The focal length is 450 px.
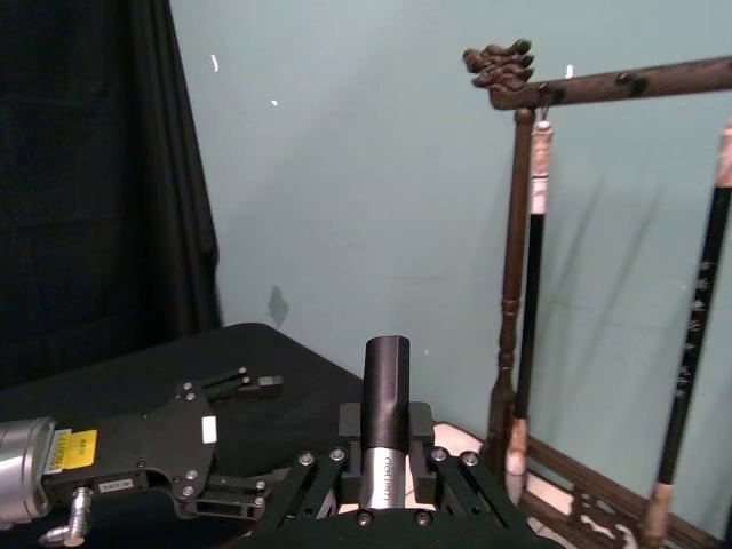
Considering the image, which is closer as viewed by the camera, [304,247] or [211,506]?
[211,506]

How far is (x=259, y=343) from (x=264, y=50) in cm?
43.6

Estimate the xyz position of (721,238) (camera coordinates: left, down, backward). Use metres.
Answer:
(-0.155, -0.016, -0.193)

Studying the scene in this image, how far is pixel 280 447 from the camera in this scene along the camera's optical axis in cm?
47.4

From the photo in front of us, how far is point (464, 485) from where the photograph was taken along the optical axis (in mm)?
136

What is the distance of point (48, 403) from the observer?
1.853 feet

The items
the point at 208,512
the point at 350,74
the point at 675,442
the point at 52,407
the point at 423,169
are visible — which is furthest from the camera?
the point at 52,407

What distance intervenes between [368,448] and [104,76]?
2.751ft

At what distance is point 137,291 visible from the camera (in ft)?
2.768

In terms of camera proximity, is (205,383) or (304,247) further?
(304,247)

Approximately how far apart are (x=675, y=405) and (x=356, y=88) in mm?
432

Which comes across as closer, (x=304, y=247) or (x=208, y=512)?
(x=208, y=512)

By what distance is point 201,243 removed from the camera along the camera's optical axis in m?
0.886

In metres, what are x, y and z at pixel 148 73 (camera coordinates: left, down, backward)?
(0.377, -0.352, -0.782)

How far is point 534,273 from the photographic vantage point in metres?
0.260

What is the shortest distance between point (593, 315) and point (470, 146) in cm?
18.1

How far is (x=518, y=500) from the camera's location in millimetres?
313

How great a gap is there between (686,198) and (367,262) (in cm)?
33.8

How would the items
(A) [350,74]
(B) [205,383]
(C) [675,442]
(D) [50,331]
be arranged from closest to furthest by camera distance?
(C) [675,442], (B) [205,383], (A) [350,74], (D) [50,331]

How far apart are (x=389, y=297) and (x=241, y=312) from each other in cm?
43.6

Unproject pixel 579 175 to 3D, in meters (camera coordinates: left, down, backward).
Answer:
(-0.166, -0.076, -0.345)

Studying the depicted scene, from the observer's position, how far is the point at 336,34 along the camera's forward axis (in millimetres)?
515

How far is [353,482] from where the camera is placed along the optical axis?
5.60 inches
